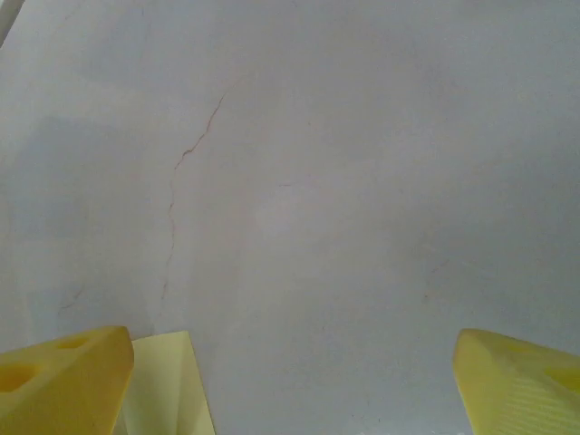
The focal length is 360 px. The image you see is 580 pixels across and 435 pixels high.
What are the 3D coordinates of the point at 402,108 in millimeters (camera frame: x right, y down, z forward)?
(49, -46, 151)

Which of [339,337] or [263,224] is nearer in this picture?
[339,337]

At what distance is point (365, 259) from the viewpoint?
0.167 metres

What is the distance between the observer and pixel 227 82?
0.674 ft

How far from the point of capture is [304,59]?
0.175 metres

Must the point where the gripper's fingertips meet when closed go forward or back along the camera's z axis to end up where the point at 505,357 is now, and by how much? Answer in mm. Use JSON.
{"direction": "back", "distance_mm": 20}

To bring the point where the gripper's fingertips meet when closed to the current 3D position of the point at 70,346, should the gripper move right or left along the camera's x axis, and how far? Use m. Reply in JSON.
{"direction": "left", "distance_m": 0.050}

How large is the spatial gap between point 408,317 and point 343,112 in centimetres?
9.8

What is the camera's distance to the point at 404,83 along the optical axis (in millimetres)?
149

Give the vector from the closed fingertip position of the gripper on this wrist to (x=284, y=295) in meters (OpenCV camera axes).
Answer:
(-0.004, 0.009, 0.102)

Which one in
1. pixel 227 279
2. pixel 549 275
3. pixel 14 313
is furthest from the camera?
pixel 14 313

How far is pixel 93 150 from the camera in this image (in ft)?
0.970

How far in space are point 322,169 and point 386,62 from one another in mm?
55

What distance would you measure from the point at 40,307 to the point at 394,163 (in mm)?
414

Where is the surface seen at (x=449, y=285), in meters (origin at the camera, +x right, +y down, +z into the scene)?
(0.067, 0.028, 0.147)

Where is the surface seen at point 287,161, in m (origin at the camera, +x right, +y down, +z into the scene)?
(0.000, -0.029, 0.187)

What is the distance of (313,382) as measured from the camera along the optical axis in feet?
0.623

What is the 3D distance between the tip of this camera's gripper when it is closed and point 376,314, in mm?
83

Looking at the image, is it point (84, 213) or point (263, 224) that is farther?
point (84, 213)

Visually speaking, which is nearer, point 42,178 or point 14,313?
point 42,178

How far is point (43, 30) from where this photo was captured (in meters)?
0.328

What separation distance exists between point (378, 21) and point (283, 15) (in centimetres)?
5.2

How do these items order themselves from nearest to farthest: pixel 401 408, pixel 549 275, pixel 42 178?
pixel 549 275 → pixel 401 408 → pixel 42 178

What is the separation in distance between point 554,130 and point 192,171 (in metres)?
0.187

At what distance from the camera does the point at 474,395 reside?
0.279ft

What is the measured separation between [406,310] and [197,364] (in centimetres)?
15.6

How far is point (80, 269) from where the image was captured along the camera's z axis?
327 mm
